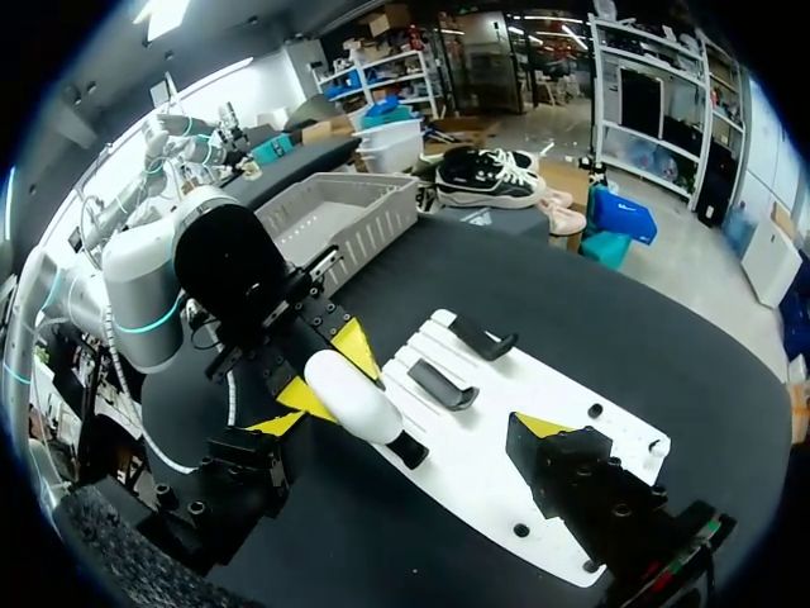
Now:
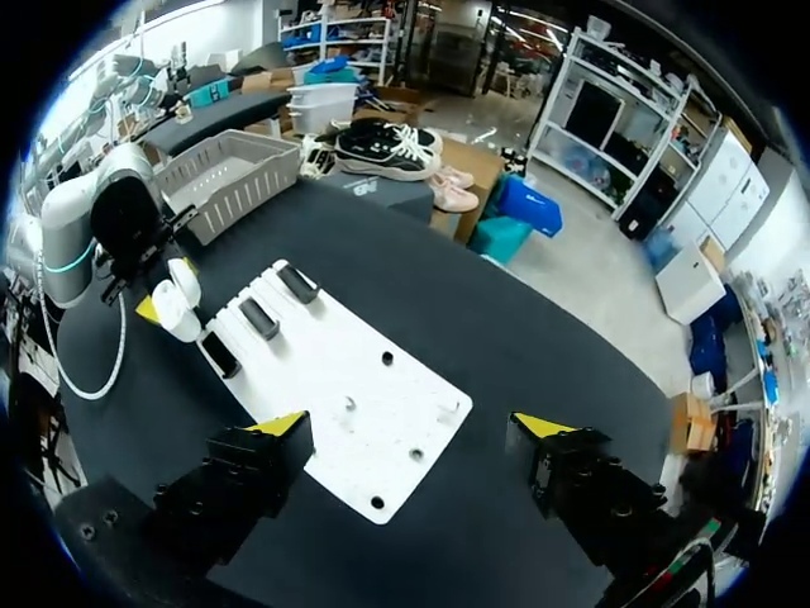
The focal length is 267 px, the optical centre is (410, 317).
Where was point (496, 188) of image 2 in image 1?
[589, 202]
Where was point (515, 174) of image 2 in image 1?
[599, 184]
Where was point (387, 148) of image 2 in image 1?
[492, 176]
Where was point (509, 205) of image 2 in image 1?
[605, 219]
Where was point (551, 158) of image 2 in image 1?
[618, 160]
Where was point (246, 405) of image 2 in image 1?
[431, 494]
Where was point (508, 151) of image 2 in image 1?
[585, 161]
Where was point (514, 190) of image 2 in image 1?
[606, 201]
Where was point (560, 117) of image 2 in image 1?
[613, 113]
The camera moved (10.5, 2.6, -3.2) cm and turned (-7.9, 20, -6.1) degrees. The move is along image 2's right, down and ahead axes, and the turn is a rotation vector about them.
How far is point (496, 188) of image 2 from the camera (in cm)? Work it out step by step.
In image 1: (589, 202)
Lens distortion: too large to triangulate
Depth by eye ~ 116.7 cm
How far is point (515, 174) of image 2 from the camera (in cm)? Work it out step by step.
In image 1: (599, 184)
Lens distortion: too large to triangulate
Depth by eye ~ 127.6 cm
